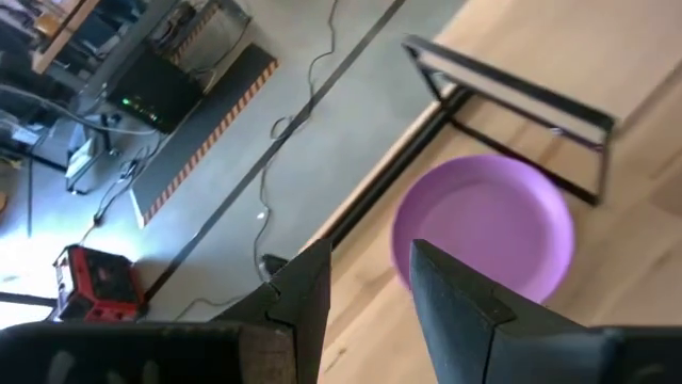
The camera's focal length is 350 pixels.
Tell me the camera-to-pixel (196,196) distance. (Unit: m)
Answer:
2.25 meters
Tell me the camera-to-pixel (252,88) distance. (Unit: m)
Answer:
2.41 meters
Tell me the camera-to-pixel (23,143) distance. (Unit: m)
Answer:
3.27 meters
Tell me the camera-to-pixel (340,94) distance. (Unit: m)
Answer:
1.94 meters
